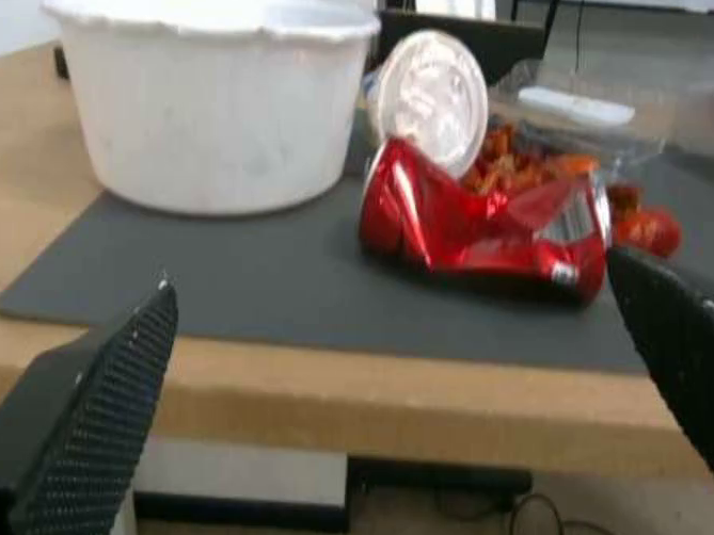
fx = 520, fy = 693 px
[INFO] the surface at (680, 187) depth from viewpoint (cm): 47
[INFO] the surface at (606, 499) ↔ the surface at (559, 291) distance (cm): 117
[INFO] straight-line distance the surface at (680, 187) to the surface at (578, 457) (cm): 33
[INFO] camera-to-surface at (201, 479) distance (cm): 113
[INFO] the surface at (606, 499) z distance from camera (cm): 129
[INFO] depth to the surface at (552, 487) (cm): 131
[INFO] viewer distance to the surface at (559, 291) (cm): 31
